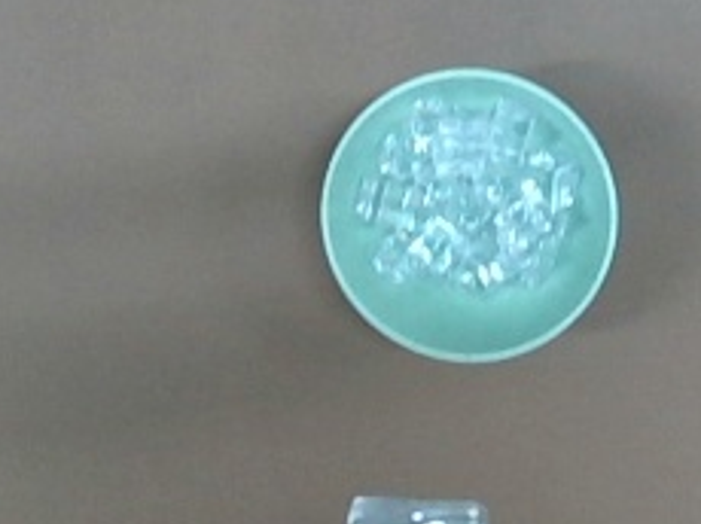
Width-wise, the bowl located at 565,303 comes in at 14.3 cm.
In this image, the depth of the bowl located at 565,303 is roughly 56.8 cm.
